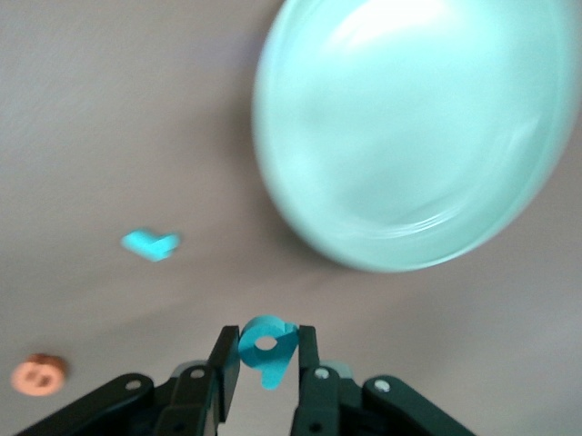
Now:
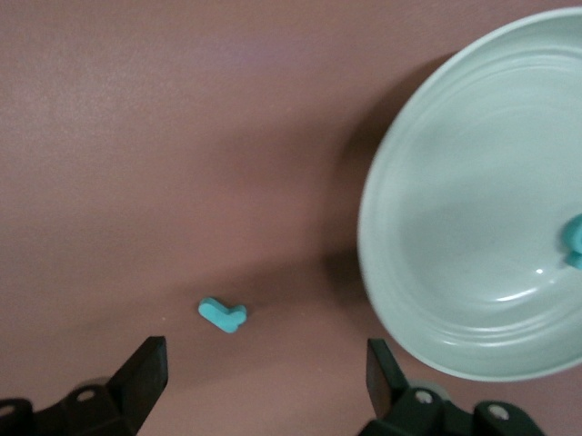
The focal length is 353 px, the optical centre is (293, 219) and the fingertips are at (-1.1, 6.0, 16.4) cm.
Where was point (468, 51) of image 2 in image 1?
out of view
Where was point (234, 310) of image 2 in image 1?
[165, 235]
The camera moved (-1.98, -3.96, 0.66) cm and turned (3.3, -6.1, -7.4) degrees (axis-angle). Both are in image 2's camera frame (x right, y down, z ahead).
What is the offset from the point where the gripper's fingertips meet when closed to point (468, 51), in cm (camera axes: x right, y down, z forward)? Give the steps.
In image 1: out of view, so can't triangulate
Depth ≈ 15.1 cm
Right of the camera ≈ 7.6 cm
Down from the camera ≈ -7.3 cm
From the fingertips = (right, down, depth) - fingertips = (7.6, -7.3, 15.1) - (-1.1, 6.0, 16.4) = (8.7, -13.3, -1.3) cm
Between the fingers? no
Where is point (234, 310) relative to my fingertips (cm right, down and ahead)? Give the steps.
In image 1: (165, 235)
Lens distortion: small
Without the rotation = (165, 235) rotated by (-3.3, 6.1, 7.4) degrees = (203, 241)
Disparity in y = 241 - 310 = -69 px
Pixels from centre = 241 - 219 = 22 px
Depth = (focal length * move down - pixels from centre * move ahead) / disparity = (353 * (-3.96) - 22 * 0.66) / (-69) = (-1397.88 - 14.52) / (-69) = -1412.4 / (-69) = 20.5 cm
Right of the camera = (x - centre x) * depth / focal length = (234 - 293) * 20.5 / 353 = -3.4 cm
Down from the camera = (y - centre y) * depth / focal length = (310 - 219) * 20.5 / 353 = 5.3 cm
From the fingertips = (right, down, depth) - fingertips = (-3.4, 5.3, 20.5) - (-1.1, 6.0, 16.4) = (-2.3, -0.7, 4.1) cm
Between the fingers? no
